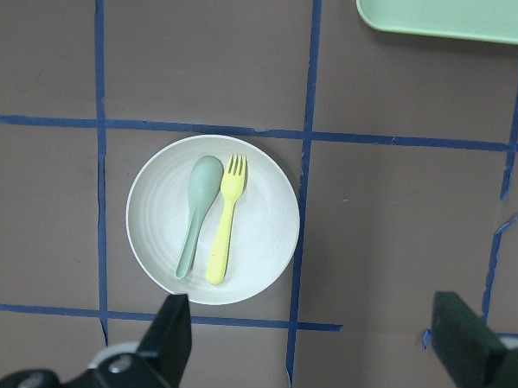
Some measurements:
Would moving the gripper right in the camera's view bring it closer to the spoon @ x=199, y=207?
no
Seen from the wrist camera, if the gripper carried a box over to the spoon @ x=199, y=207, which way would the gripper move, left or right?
left
